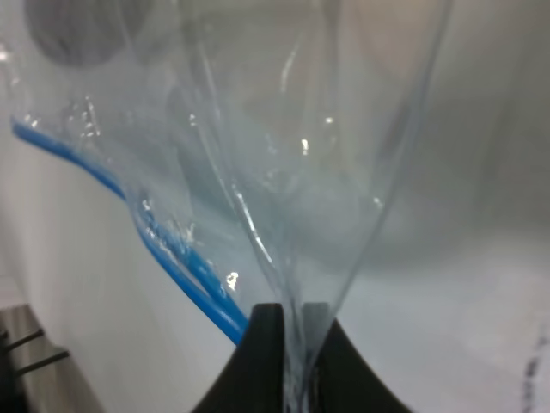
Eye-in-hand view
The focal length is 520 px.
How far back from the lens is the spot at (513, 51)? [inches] 5 in
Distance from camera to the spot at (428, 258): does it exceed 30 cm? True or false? false
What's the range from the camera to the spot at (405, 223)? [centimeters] 16 cm
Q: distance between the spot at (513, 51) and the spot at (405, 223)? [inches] 2 in
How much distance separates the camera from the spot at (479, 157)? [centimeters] 14 cm
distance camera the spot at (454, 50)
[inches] 6 in
